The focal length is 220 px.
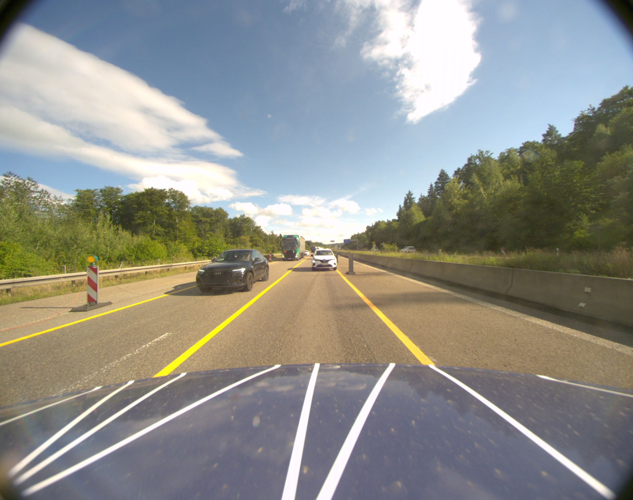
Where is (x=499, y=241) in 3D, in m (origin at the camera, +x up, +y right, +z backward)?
(1.70, 27.52, -33.61)

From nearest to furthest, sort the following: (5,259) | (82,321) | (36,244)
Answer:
(82,321) < (5,259) < (36,244)

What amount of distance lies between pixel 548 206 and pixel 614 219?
6591mm

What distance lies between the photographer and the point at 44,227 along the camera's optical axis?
2134 cm

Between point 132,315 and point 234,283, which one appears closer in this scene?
point 132,315

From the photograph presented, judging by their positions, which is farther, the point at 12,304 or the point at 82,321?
the point at 12,304

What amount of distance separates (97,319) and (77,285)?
652 cm

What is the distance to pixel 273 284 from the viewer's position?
1088cm

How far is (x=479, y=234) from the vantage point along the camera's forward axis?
3979 centimetres

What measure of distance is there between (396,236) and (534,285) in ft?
254

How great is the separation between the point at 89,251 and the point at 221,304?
2735 centimetres

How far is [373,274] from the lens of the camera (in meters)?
14.2

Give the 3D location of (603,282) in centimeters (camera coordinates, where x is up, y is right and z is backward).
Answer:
(-65, 614, -477)

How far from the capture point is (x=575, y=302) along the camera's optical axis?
4.78m

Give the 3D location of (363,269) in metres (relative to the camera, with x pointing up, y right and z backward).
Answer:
(-1.33, 3.65, -17.69)

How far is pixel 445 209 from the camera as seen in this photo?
4643 centimetres

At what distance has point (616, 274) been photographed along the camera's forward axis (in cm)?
449

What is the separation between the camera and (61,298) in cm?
844

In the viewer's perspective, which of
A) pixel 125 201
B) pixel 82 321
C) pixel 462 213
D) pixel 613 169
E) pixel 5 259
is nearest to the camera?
pixel 82 321

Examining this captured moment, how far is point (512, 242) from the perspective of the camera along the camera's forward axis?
30.1m

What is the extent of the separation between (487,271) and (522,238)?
28.6 metres

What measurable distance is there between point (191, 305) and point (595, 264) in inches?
416

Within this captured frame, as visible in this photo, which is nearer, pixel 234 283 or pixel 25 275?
pixel 234 283
